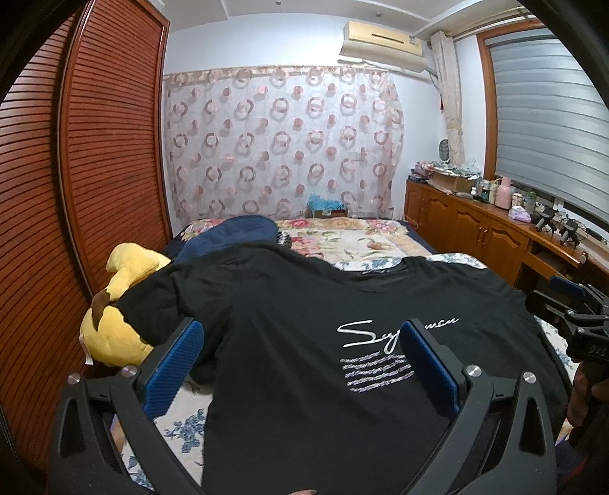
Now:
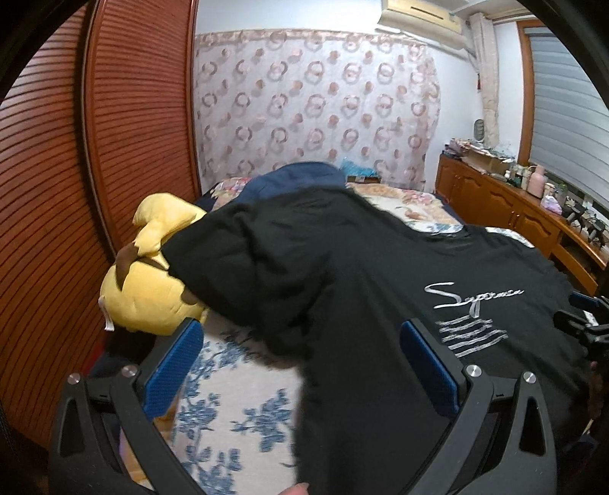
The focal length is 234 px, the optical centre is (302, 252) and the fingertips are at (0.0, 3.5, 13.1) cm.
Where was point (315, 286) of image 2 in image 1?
[220, 333]
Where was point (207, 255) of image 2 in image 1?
[149, 308]
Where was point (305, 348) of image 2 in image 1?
[213, 380]
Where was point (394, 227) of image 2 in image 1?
[318, 272]
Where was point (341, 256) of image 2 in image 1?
[244, 308]
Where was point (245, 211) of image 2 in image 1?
[178, 271]
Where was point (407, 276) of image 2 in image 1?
[317, 319]
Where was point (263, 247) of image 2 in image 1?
[184, 303]
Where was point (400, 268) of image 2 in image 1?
[312, 312]
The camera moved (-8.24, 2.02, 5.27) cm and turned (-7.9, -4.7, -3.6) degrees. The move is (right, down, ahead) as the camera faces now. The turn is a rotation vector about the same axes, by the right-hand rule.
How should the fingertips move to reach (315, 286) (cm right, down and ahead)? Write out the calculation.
Same point in image 1: (220, 333)
Lens distortion: too large to triangulate
Estimated depth ≈ 18.6 cm
Right of the camera = (x − centre x) × depth ÷ focal length = (315 − 302) × 18.6 ÷ 234 = 1.0 cm
Down from the camera = (y − centre y) × depth ÷ focal length = (286 − 252) × 18.6 ÷ 234 = 2.7 cm
Offset = (right, down, depth) − fingertips = (1.0, 2.7, 18.6) − (0.0, 3.5, 13.1) = (1.0, -0.8, 5.5) cm
Would closing now pinch that exact spot? no
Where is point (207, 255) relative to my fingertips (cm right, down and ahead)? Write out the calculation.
Same point in image 1: (149, 308)
Lens distortion: too large to triangulate
Estimated depth ≈ 20.2 cm
Right of the camera ≈ -8.7 cm
Down from the camera ≈ 0.3 cm
Offset = (right, down, depth) − fingertips = (-8.7, 0.3, 20.2) − (0.0, 3.5, 13.1) = (-8.7, -3.2, 7.1) cm
Would closing now pinch that exact spot? no
